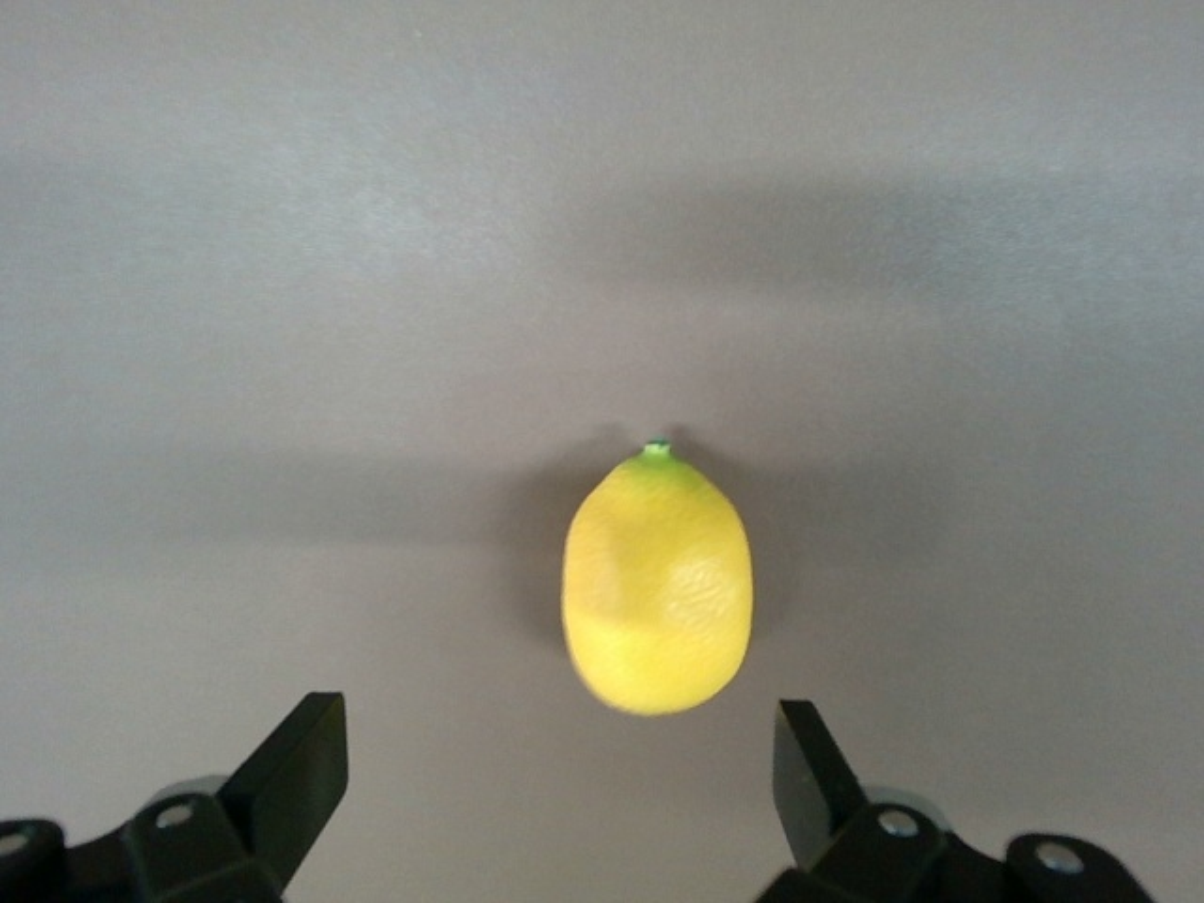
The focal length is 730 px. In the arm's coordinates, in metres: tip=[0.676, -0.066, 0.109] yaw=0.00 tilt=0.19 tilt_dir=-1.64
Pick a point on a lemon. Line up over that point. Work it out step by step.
Lemon: at (659, 565)
Going straight down, the gripper lands at: (577, 603)
Gap right in the picture ≈ 0.025 m
Gap up in the picture ≈ 0.014 m
Picture right, in the arm's axes = (cos(yaw), sin(yaw)) = (cos(0.00), sin(0.00)) = (1.000, 0.000)
Picture up, in the arm's axes = (-sin(yaw), cos(yaw)) = (0.000, 1.000)
Move = gap right × picture right + gap up × picture up = 0.025 × (1.000, 0.000) + 0.014 × (0.000, 1.000) = (0.025, 0.014) m
Goal = tip + move = (0.676, -0.066) + (0.025, 0.014) = (0.701, -0.052) m
Length of the move = √(0.025² + 0.014²) = 0.029 m
Lined up already (within 0.02 m)? 0.029 ≥ 0.02, so no
